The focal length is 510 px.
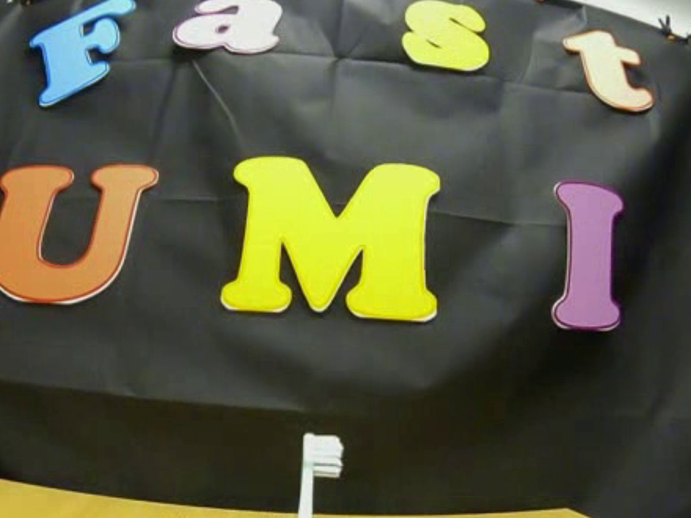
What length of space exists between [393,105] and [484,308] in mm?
463

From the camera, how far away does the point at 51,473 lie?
60.1cm

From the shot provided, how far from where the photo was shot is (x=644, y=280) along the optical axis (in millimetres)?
820

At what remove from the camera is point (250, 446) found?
66.6 cm

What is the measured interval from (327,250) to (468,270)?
235mm

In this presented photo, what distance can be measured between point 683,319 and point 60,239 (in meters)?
1.08

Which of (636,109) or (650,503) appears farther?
(636,109)

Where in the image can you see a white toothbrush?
(318, 468)

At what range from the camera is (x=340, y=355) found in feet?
2.41

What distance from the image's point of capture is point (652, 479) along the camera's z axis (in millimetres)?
671

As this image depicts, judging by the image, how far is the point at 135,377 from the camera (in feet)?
2.20

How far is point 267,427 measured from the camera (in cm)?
67.8

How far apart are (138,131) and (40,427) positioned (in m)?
0.60

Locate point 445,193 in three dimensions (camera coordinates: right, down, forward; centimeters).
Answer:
(17.3, -13.4, 86.6)

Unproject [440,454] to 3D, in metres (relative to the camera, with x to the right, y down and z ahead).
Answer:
(0.153, 0.337, 0.714)

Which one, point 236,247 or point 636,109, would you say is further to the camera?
point 636,109

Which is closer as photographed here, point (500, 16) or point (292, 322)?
point (292, 322)

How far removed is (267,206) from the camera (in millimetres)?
807
